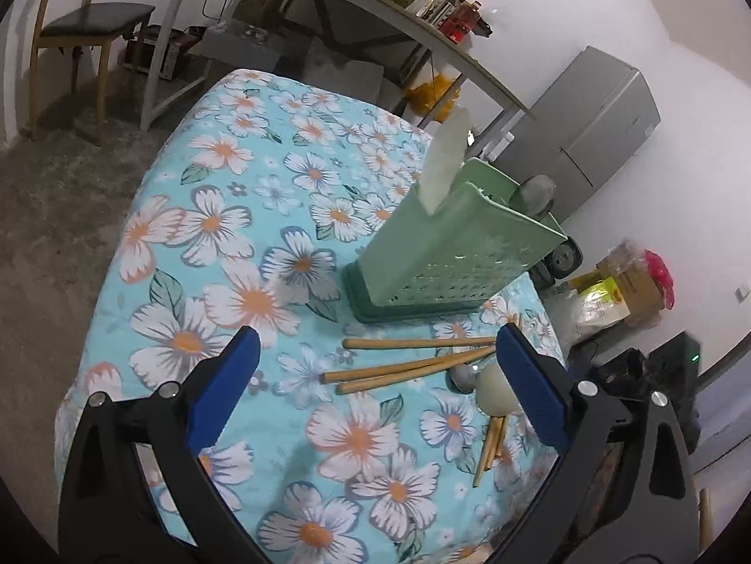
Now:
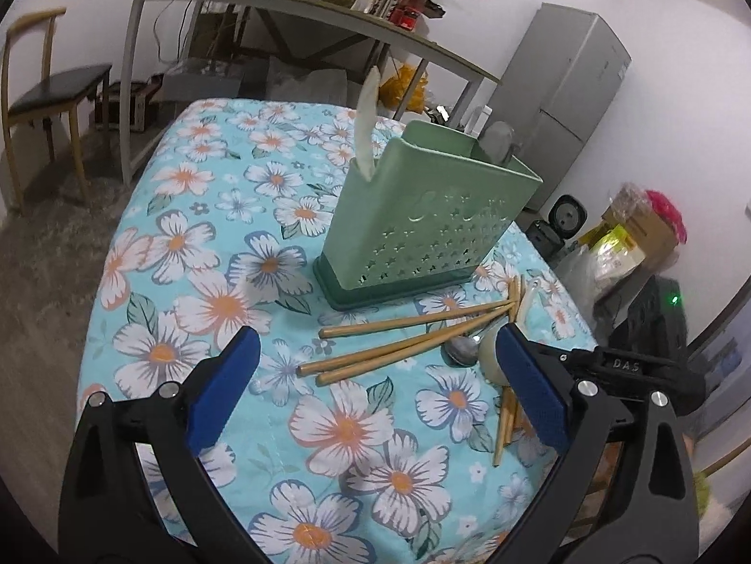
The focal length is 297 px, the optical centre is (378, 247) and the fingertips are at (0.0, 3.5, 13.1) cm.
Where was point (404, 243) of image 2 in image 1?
[440, 274]
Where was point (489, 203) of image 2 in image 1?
[520, 251]
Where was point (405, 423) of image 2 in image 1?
[409, 438]
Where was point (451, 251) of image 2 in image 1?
[473, 285]
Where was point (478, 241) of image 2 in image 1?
[497, 280]
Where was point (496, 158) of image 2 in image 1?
[533, 209]
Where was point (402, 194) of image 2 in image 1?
[458, 235]
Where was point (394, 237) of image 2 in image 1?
[436, 268]
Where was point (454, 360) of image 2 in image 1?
[455, 386]
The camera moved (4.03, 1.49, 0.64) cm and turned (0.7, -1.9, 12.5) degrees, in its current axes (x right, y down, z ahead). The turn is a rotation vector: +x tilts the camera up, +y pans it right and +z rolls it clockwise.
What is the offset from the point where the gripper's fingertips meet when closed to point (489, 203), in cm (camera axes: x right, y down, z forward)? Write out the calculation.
Match in image 1: (520, 251)
Lens distortion: too large to triangulate
Depth: about 23.3 cm
Right of the camera: about 9.2 cm
Down from the camera: about -3.6 cm
Offset = (right, down, depth) - fingertips = (9.2, -3.6, 23.3) - (0.0, 3.5, 13.1) = (9.2, -7.1, 10.2) cm
Between the fingers? no
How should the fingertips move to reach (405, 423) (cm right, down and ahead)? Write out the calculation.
Match in image 1: (409, 438)
Lens distortion: too large to triangulate
Depth: about 17.5 cm
Right of the camera: about 1.8 cm
Down from the camera: about 12.0 cm
Offset = (right, down, depth) - fingertips = (1.8, 12.0, 17.5) - (0.0, 3.5, 13.1) = (1.8, 8.5, 4.4) cm
Between the fingers? no
